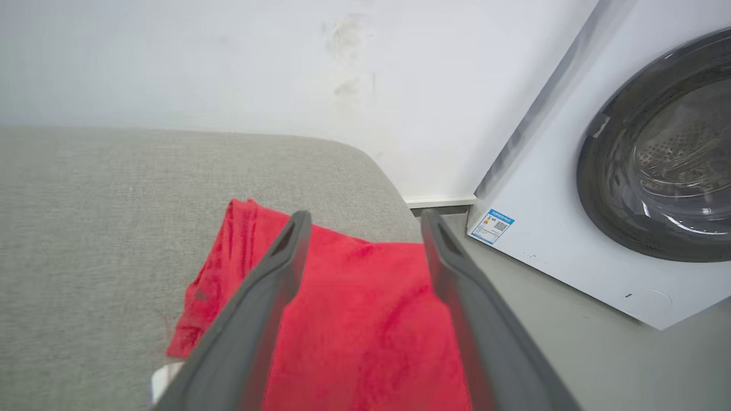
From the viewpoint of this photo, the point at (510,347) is 59 millimetres away.
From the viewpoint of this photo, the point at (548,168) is 711 millimetres away.
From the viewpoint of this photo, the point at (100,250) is 180 millimetres away.
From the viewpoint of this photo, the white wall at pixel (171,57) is 390 millimetres away.
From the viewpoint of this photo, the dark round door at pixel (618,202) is 631 millimetres away.
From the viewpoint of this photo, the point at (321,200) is 285 millimetres away.
